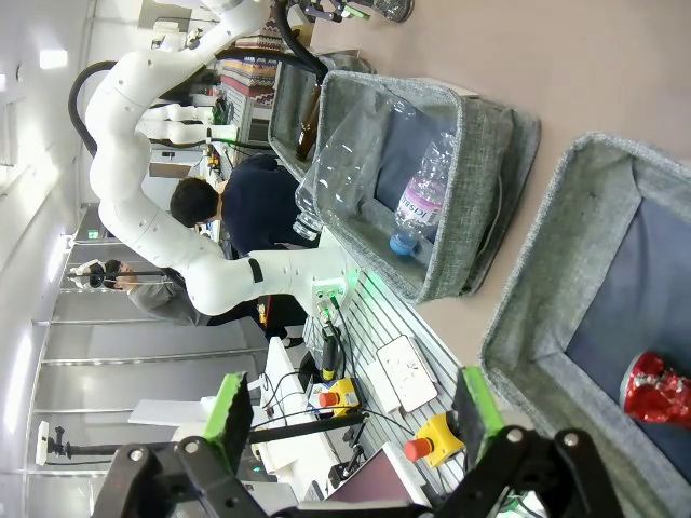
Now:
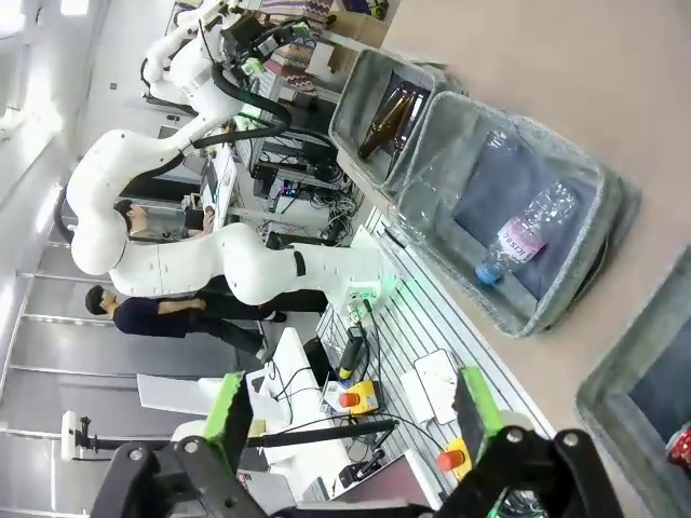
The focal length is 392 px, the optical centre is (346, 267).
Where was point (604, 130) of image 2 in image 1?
[493, 67]
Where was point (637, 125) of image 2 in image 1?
[524, 52]
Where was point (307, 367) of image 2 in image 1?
[291, 372]
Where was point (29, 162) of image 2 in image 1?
[30, 217]
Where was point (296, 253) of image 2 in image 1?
[251, 260]
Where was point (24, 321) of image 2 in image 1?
[44, 367]
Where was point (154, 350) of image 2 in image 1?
[175, 381]
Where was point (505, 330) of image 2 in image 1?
[409, 297]
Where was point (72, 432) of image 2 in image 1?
[45, 439]
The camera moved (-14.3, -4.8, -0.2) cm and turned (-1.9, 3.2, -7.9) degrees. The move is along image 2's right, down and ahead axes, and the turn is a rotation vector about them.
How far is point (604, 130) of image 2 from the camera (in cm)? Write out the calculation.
Same point in image 1: (493, 67)
Lens distortion: too large to triangulate
Depth ≈ 39.3 cm
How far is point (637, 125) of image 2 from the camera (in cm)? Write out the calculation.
Same point in image 1: (524, 52)
Lens distortion: too large to triangulate
Depth ≈ 35.2 cm
